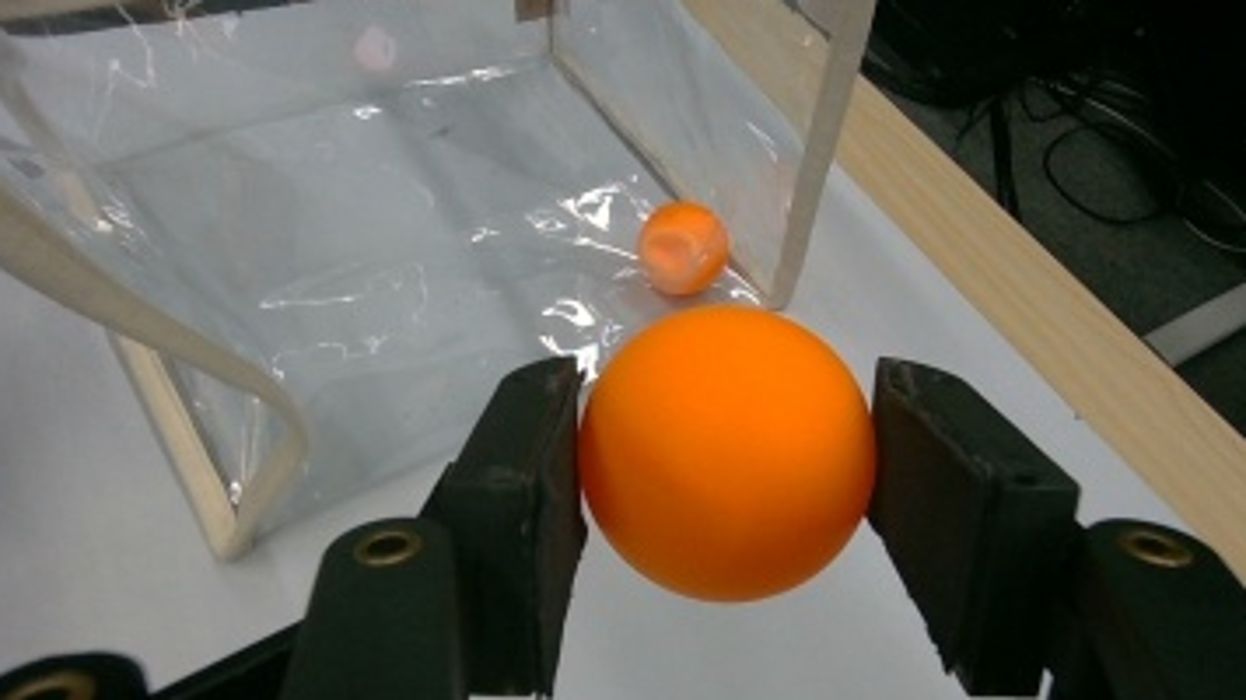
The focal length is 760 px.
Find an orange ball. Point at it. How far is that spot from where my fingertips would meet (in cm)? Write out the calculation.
Where the fingertips would meet: at (723, 418), depth ~ 11.2 cm
Orange ball: at (684, 236), depth ~ 31.6 cm
Ahead = object depth - fingertip depth = 31.6 - 11.2 = 20.4 cm
Right of the fingertips ~ 0.0 cm
Down from the fingertips ~ -6.3 cm
Total distance = sqrt(ahead**2 + right**2 + down**2) = sqrt(20.4**2 + 0.0**2 + (-6.3)**2) = 21.4 cm
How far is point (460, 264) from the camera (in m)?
0.335
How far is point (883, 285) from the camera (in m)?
0.372
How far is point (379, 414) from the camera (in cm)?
29.0
